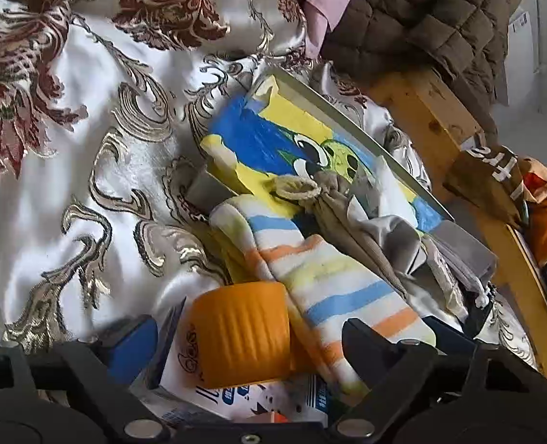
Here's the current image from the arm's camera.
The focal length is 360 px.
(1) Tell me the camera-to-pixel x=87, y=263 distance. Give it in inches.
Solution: 5.8 inches
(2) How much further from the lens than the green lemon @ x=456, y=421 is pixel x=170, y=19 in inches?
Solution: I don't see any green lemon in this image.
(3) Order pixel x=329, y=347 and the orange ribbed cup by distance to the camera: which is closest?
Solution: The orange ribbed cup
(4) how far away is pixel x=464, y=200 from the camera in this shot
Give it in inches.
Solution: 24.8 inches
